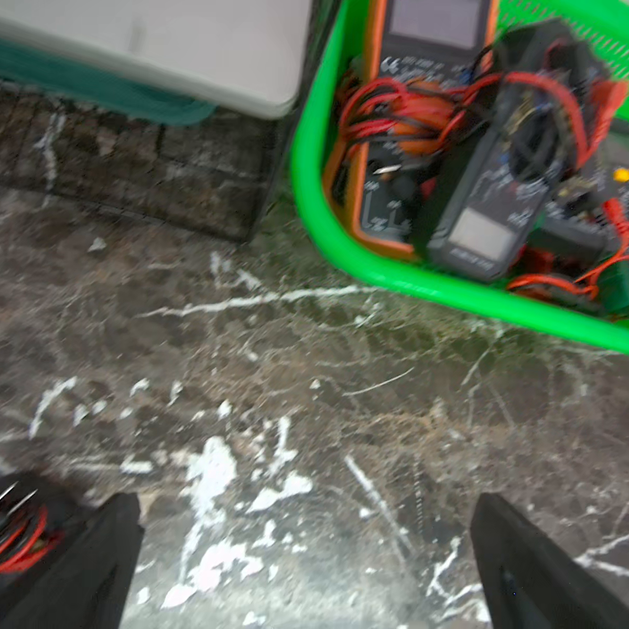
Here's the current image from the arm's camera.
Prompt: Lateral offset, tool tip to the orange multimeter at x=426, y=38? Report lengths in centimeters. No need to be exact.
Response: It's 8 cm right.

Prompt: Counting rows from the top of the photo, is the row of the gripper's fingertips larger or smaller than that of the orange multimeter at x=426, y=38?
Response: The row number is larger for the gripper's fingertips.

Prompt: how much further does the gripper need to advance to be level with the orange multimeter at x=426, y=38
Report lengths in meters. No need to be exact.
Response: It's 0.20 m.

